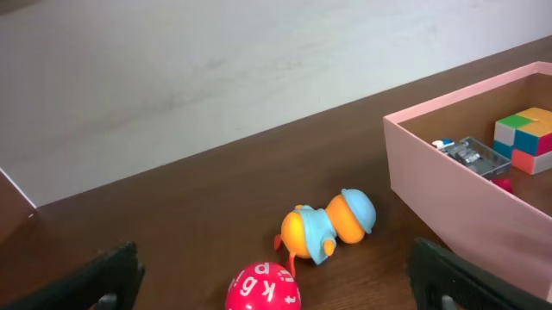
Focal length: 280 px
Which is closer to the gripper's jaws: the multicoloured cube, or the yellow toy duck? The yellow toy duck
